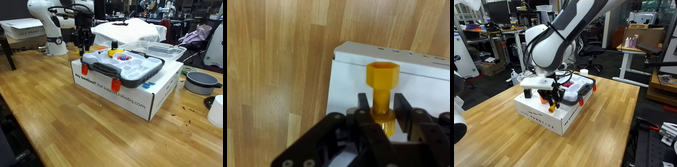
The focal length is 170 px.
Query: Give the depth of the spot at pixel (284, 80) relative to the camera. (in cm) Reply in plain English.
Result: Seen from the camera, the spot at pixel (284, 80) lies at a depth of 34.6cm.
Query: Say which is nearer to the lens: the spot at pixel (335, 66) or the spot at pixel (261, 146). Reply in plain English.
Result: Measured from the camera, the closer of the spot at pixel (335, 66) and the spot at pixel (261, 146) is the spot at pixel (335, 66).
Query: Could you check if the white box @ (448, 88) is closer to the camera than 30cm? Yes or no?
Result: yes
